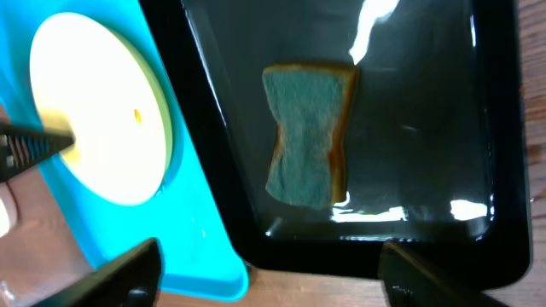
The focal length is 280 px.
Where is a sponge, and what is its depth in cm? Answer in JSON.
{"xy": [310, 89], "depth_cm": 16.3}
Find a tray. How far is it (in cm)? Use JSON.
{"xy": [177, 217], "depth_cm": 30.8}
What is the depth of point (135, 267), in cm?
7.7
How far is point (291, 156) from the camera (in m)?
0.183
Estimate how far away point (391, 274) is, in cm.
8.7
